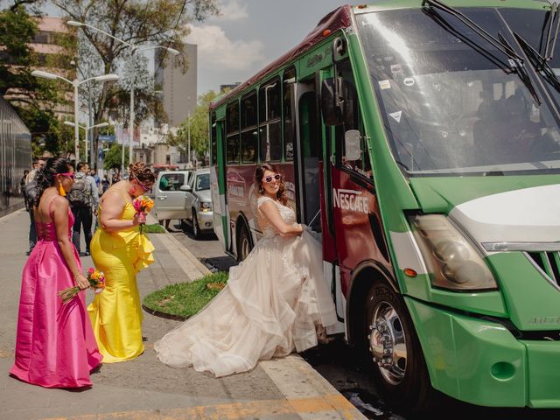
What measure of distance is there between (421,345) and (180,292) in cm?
481

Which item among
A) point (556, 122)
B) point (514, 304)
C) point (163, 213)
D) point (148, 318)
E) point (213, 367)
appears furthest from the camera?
point (163, 213)

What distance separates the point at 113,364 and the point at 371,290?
2272 mm

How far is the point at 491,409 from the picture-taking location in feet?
16.3

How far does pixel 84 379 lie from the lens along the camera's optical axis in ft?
15.8

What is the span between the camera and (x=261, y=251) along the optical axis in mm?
5973

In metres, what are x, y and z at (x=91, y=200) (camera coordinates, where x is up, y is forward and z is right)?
(0.19, 13.80, -3.99)

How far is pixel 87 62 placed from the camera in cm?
3903

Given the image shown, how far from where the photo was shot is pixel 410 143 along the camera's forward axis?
4.44m

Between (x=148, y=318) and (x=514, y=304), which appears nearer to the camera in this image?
(x=514, y=304)

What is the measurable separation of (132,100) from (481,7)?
1218 inches

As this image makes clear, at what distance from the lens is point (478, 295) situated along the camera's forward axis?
3711 millimetres

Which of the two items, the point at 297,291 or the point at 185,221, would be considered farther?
the point at 185,221

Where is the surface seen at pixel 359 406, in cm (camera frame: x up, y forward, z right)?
(-150, 498, 60)

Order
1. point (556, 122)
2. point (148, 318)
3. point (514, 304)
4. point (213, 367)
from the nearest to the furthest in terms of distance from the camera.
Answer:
point (514, 304), point (556, 122), point (213, 367), point (148, 318)

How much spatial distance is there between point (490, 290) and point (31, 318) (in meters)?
3.36

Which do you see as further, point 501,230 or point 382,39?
point 382,39

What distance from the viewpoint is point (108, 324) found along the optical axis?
560 cm

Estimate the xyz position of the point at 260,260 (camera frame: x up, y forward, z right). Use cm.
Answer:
(-46, 591, -18)

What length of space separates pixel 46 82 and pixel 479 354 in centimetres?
4758

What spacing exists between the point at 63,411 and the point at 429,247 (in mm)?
2636

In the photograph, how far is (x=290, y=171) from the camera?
7.24 m

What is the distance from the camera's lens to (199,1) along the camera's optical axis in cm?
3766
